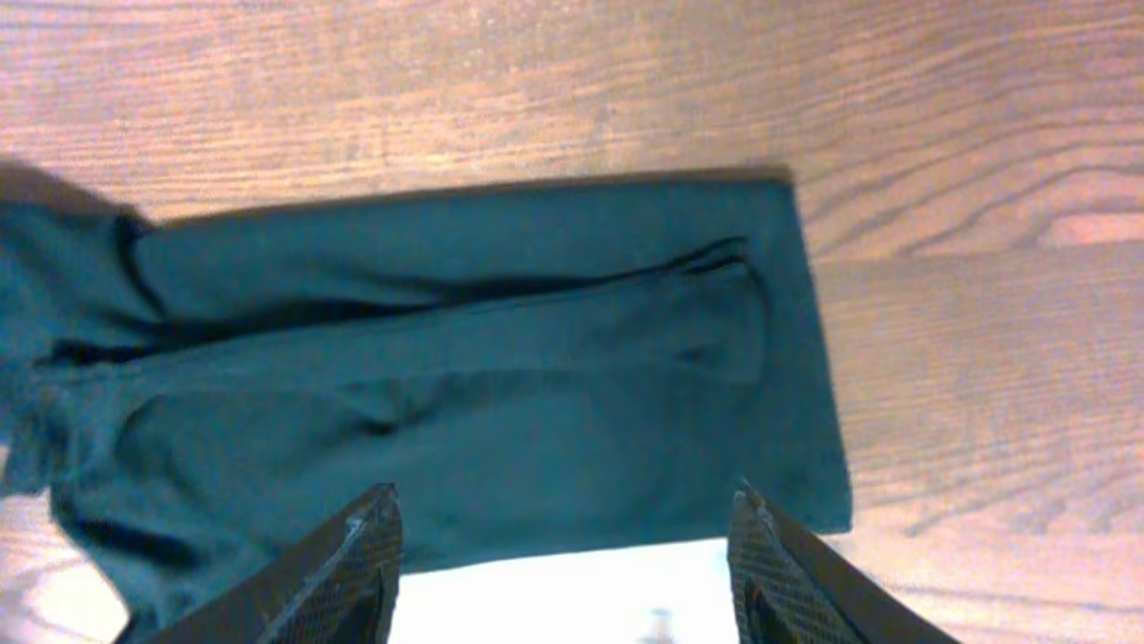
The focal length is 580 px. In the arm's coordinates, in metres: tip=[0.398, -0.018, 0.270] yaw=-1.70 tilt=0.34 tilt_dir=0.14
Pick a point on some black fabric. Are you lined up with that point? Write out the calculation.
Black fabric: pixel (533, 355)
Going straight down, the gripper lands at: (610, 330)
Offset right in the image: about -0.049 m
Offset up in the image: about -0.016 m
Image right, in the arm's axes = (cos(yaw), sin(yaw)) = (cos(-1.70), sin(-1.70)) = (-0.129, -0.992)
Image up, in the arm's axes = (-sin(yaw), cos(yaw)) = (0.992, -0.129)
Move = offset right * image right + offset up * image up = -0.049 * (-0.129, -0.992) + (-0.016) * (0.992, -0.129) = (-0.010, 0.051) m
Goal = tip + move = (0.398, -0.018) + (-0.010, 0.051) = (0.388, 0.033) m
Distance to move = sqrt((-0.010)^2 + 0.051^2) = 0.052 m
Lined up (within 0.02 m)? 0.052 >= 0.02, so no
